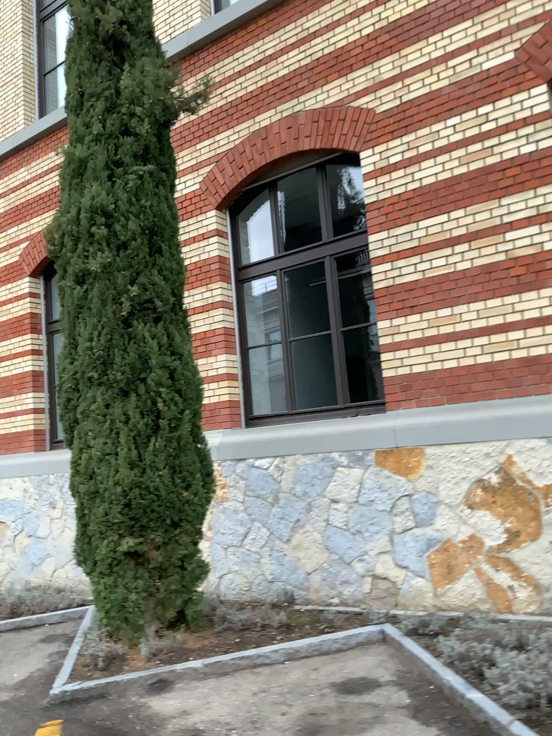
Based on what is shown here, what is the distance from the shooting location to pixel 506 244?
4.69 m

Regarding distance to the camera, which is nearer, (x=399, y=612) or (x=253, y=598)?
(x=399, y=612)

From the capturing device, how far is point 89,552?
14.8ft

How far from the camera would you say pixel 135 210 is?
15.5 ft

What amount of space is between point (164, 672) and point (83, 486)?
4.67 feet

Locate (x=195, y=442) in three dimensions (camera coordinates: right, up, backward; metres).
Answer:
(-0.62, -0.65, -4.77)

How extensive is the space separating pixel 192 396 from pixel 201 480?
67cm

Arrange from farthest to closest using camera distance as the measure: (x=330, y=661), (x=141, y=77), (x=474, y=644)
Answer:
(x=141, y=77)
(x=330, y=661)
(x=474, y=644)

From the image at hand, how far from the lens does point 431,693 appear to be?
3.37 meters

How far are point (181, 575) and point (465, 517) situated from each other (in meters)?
2.21

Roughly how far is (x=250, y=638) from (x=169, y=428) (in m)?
1.68

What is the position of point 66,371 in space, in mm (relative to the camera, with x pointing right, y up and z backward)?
(-1633, -85, -4777)

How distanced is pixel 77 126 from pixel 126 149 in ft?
1.61

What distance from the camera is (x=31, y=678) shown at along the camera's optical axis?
4309mm

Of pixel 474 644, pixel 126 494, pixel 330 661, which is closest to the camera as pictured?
pixel 474 644

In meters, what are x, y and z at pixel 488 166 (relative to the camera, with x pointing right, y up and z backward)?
(1.69, 1.52, -4.81)

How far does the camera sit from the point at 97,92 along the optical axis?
4793 mm

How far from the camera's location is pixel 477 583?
4.45m

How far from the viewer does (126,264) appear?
15.1 ft

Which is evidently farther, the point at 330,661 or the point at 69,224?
the point at 69,224

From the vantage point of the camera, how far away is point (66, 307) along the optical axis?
186 inches

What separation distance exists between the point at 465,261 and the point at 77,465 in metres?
3.43
